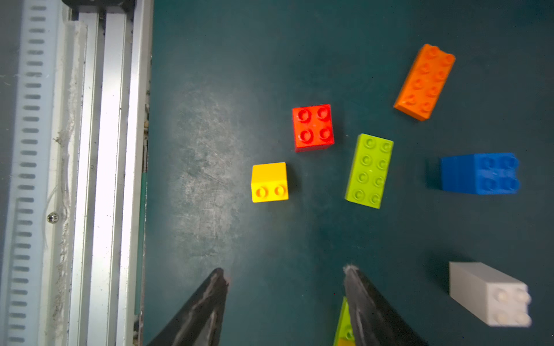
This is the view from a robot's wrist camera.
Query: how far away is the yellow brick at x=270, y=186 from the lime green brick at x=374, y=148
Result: ~0.109 meters
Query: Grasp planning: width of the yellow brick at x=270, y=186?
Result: ~0.032 meters
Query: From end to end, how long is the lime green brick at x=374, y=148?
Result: ~0.064 meters
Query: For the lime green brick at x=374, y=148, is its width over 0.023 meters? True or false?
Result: True
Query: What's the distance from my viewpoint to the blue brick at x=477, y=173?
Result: ~0.160 meters
